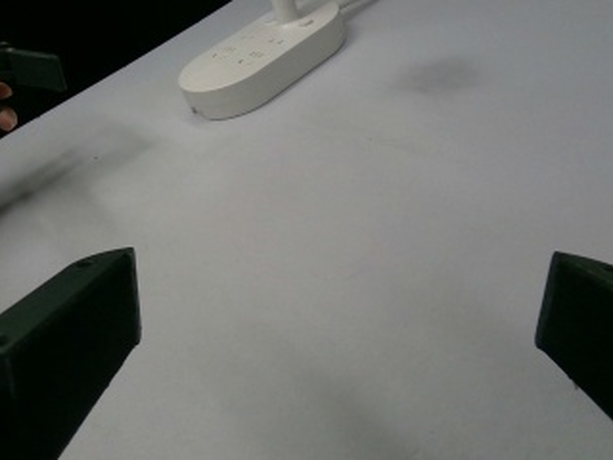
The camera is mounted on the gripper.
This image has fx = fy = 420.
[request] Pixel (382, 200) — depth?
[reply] About 0.247 metres.
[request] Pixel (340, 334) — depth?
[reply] About 0.195 metres.
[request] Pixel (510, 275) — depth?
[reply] About 0.192 metres.
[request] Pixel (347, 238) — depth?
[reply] About 0.234 metres.
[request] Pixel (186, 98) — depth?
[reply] About 0.372 metres.
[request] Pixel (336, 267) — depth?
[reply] About 0.223 metres.
